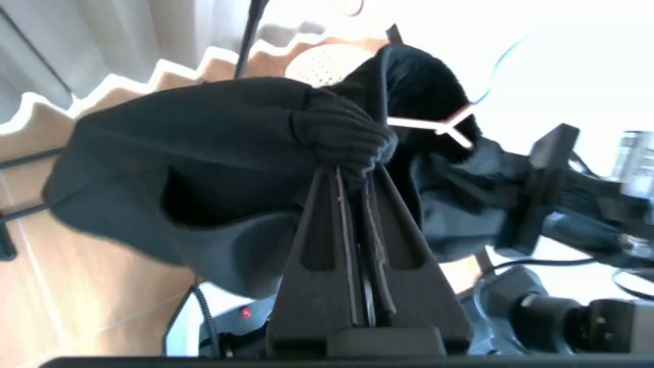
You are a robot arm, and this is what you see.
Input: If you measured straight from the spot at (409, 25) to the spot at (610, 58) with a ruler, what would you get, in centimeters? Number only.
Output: 71.1
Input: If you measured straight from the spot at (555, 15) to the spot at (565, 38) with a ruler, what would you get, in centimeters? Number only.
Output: 8.5
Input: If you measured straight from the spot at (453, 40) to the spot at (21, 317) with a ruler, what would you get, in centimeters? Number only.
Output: 191.0
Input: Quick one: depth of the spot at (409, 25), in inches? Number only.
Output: 55.1
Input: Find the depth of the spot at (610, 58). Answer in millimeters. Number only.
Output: 1014
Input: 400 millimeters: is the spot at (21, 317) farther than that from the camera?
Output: Yes
